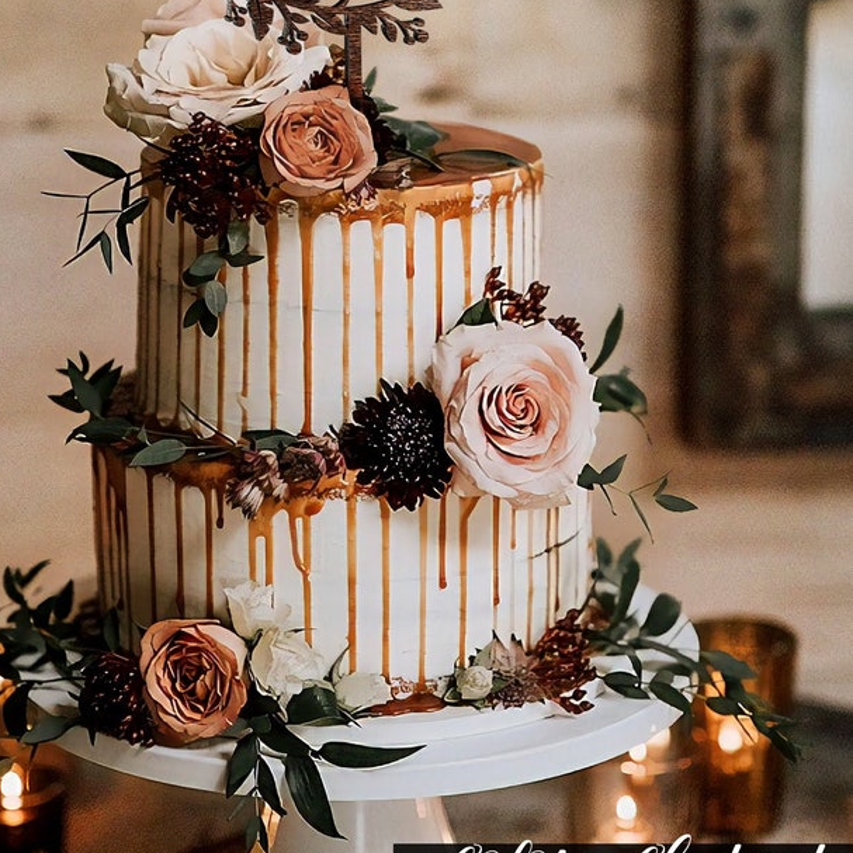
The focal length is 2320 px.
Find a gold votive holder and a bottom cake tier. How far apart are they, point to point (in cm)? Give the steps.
Gold votive holder: pixel (732, 735), depth ~ 110.6 cm
Bottom cake tier: pixel (343, 562), depth ~ 89.8 cm
Gap across the image ~ 21.8 cm
Depth gap = 110.6 - 89.8 = 20.8 cm
Distance = sqrt(gap across the image**2 + depth gap**2) = sqrt(21.8**2 + 20.8**2) = 30.1 cm
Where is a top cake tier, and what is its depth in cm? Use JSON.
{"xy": [336, 290], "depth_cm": 88.9}
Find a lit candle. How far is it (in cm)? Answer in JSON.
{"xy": [18, 825], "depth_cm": 107.9}
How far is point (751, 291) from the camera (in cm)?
122.2
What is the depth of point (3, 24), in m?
1.202
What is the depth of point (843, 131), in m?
1.222
